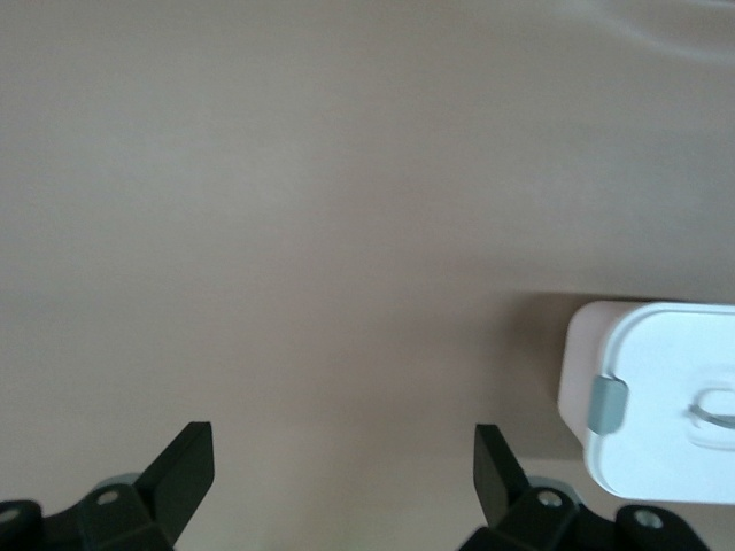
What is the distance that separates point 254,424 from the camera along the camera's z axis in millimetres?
649

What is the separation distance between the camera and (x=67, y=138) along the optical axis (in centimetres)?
57.8

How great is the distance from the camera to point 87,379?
627 mm

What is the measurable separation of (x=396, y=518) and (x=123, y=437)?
42.5cm

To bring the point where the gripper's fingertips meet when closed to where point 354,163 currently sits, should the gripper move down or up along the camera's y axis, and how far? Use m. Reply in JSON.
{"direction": "up", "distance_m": 0.219}

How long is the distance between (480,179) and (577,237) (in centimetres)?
16.2

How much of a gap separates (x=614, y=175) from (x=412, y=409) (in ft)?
1.44

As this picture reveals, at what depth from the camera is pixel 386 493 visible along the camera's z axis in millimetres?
675

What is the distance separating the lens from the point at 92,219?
23.41 inches

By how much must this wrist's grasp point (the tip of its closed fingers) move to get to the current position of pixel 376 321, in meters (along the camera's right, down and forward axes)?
(0.017, -0.003, 0.469)

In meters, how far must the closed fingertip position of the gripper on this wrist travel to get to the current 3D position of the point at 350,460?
0.54

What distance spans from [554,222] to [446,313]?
0.651 feet

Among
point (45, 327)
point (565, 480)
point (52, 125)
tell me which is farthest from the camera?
point (565, 480)

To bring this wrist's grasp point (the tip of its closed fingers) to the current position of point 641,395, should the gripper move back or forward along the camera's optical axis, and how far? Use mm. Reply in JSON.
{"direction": "forward", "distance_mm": 333}

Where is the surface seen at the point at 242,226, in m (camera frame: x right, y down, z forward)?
(-0.174, -0.073, 0.605)

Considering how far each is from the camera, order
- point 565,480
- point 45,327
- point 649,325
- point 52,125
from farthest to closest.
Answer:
point 565,480
point 45,327
point 52,125
point 649,325

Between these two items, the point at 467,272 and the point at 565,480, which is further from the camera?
the point at 565,480

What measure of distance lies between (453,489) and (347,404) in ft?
0.70

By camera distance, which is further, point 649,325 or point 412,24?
point 412,24

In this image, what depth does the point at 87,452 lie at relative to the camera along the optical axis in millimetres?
644

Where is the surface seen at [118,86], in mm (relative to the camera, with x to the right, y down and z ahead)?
(-326, -251, 571)

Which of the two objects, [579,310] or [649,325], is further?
[579,310]

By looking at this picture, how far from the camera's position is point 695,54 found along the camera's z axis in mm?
596

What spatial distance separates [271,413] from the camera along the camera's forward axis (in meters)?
0.65

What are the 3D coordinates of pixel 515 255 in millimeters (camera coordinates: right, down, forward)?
(203, -35, 627)

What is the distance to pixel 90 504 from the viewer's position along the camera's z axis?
0.10m

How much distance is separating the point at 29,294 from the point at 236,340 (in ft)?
0.94
